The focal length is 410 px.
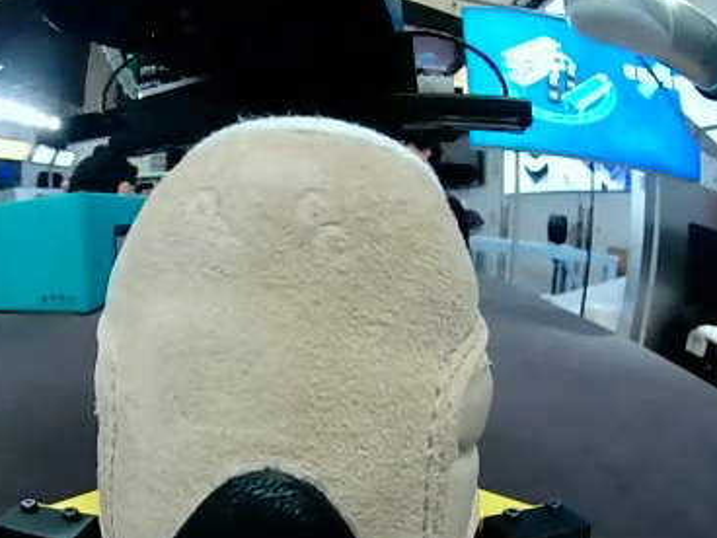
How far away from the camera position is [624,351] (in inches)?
14.72

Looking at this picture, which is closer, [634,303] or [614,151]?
[614,151]

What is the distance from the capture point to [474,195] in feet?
16.73

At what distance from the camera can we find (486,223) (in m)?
4.91

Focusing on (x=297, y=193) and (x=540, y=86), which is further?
(x=540, y=86)

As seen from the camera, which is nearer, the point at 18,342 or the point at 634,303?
the point at 18,342

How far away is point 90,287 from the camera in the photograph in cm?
39.4

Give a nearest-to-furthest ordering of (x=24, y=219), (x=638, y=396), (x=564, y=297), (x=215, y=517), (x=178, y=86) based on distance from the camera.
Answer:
1. (x=215, y=517)
2. (x=178, y=86)
3. (x=638, y=396)
4. (x=24, y=219)
5. (x=564, y=297)

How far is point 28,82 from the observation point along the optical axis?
4328 mm

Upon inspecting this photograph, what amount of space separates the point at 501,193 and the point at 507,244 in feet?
9.14

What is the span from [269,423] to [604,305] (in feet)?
6.91

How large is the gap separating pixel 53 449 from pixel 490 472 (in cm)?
21.4

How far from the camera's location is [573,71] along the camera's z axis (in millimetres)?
1395

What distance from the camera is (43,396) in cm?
19.5

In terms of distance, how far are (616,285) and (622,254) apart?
2.649ft

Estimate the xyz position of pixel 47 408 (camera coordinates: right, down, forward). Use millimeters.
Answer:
(-182, 78, 182)

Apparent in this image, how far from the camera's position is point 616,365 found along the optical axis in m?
0.33

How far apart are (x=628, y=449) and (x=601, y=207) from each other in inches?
140.04

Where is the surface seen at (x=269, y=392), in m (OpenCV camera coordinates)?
(-0.011, 0.016, 0.050)

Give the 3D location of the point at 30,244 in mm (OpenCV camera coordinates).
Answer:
(-375, -43, 368)

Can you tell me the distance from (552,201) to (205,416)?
4.39 meters

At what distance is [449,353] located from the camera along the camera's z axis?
5.8cm

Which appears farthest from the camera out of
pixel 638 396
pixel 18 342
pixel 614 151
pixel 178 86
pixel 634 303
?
pixel 634 303
